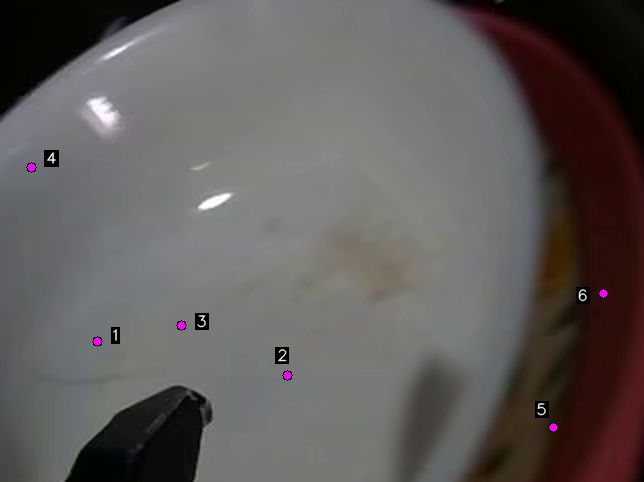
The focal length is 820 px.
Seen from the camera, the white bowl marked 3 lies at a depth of 192 millimeters.
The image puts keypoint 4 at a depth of 191 millimeters.
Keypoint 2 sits 174 millimeters from the camera.
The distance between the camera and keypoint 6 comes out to 130 millimeters.
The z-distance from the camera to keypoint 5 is 123 millimeters.
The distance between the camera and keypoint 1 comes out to 187 millimeters.
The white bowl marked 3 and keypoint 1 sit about 19 millimeters from each other.
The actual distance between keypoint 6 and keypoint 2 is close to 72 millimeters.
